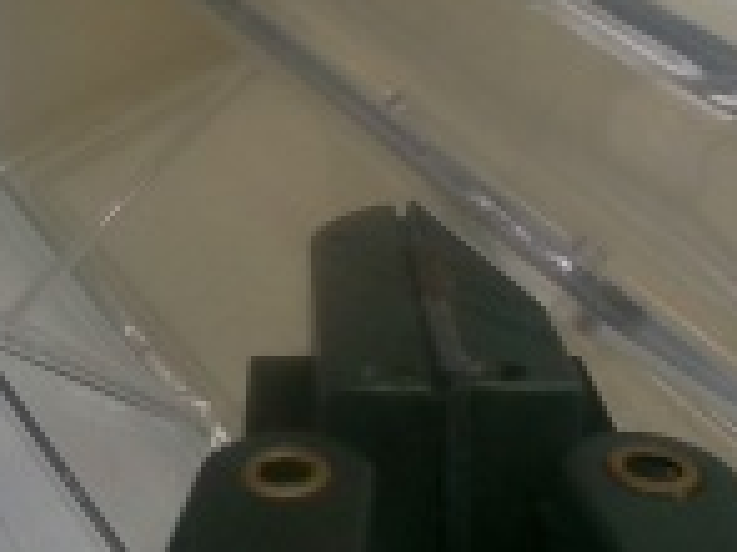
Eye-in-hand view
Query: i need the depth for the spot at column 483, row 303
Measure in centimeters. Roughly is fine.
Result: I'd say 10 centimeters.
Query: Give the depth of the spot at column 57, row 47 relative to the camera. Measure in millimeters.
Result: Estimated at 343 millimeters.
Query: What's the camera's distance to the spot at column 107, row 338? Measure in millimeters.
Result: Its depth is about 314 millimeters.
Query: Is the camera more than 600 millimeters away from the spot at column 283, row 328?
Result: No.
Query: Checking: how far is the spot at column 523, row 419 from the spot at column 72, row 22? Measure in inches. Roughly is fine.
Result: That's roughly 11 inches.
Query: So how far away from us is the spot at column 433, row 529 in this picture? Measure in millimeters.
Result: About 85 millimeters from the camera.
